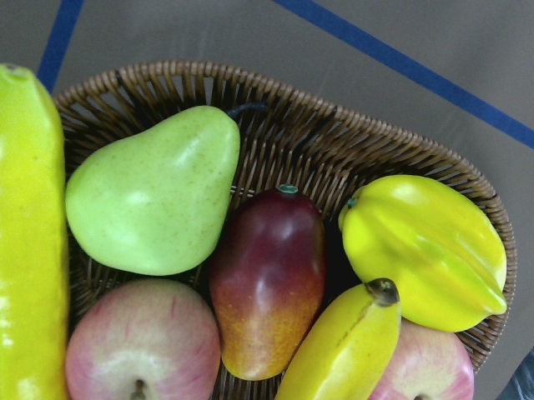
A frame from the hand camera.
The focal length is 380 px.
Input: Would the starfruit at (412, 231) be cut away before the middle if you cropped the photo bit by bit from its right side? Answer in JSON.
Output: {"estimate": "yes"}
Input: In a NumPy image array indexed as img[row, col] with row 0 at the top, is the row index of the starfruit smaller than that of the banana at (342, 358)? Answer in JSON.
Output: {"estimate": "yes"}
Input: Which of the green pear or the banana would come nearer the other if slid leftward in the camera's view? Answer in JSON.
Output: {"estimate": "the banana"}
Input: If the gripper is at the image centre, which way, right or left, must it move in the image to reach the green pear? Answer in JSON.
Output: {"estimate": "left"}
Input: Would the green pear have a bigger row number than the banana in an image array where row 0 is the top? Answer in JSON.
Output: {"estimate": "no"}
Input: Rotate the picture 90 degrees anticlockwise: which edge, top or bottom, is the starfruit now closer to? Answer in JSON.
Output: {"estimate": "top"}
